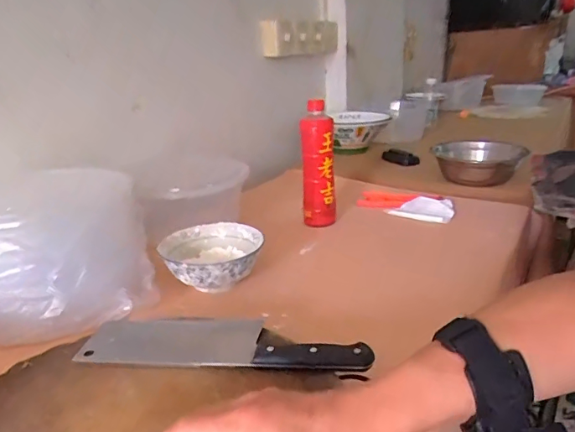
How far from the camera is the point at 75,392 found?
17.12 inches

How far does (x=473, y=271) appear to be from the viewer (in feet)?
2.983

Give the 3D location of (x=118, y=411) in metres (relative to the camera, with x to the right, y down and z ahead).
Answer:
(-0.144, 0.166, 0.415)

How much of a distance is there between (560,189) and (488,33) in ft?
5.777

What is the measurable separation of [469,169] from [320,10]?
28.88 inches

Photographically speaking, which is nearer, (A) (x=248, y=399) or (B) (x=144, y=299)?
(A) (x=248, y=399)

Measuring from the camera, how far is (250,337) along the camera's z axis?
49.9 centimetres

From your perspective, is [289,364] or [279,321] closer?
[289,364]

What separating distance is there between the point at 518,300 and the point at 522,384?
2.35 inches

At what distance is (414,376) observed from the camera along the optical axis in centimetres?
29.1

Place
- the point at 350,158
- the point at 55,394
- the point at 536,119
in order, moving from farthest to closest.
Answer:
1. the point at 536,119
2. the point at 350,158
3. the point at 55,394

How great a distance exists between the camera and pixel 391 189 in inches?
42.42

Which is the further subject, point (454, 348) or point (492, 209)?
point (492, 209)

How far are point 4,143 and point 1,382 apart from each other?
1.480ft

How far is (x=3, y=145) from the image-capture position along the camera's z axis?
0.770 m

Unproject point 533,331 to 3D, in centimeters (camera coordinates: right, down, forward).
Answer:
(15.3, 7.2, 29.6)

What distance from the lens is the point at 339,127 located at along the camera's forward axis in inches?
51.83

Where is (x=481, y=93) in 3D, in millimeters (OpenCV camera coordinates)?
(885, -558, 2198)

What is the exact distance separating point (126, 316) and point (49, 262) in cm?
11.0

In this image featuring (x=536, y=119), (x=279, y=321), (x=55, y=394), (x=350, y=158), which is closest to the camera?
(x=55, y=394)

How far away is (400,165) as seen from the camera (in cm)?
125.6

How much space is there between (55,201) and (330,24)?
1.073 metres

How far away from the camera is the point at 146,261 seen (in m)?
0.669
